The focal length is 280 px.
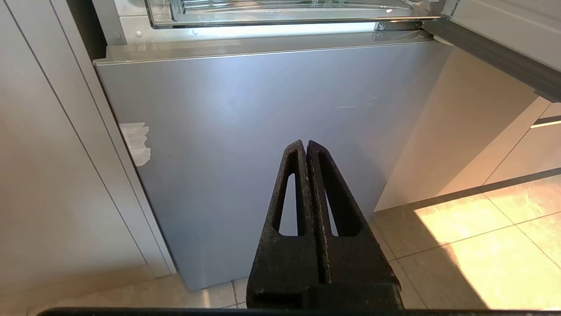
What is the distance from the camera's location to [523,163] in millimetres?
1097

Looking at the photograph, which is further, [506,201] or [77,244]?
[506,201]

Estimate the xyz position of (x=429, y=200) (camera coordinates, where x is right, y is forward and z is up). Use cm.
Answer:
(62.7, 117.7, -18.3)

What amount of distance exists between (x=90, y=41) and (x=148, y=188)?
261 mm

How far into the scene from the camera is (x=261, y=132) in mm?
518

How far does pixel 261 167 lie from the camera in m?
0.581

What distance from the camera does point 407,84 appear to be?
54.0cm

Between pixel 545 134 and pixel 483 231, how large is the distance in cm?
40.7

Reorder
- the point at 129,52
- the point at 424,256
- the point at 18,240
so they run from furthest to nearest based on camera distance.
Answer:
1. the point at 424,256
2. the point at 18,240
3. the point at 129,52

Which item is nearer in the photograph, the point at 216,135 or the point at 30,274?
the point at 216,135

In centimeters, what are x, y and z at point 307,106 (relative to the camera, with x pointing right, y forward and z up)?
(4.8, 50.5, 9.0)

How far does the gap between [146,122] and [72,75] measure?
144 millimetres

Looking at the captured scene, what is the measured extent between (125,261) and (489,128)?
3.793ft

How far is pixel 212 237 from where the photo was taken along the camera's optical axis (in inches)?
27.81

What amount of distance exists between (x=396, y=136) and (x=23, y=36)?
2.239ft

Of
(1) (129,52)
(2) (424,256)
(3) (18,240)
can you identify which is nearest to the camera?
(1) (129,52)

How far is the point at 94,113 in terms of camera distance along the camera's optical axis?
0.500 m

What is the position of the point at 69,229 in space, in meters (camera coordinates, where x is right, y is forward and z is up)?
(-0.498, 0.664, -0.173)

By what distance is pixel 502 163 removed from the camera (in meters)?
1.042

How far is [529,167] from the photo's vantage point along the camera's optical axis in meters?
1.139

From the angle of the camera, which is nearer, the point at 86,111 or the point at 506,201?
the point at 86,111

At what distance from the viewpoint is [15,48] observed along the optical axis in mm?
404

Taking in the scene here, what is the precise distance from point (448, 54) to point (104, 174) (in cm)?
72.1
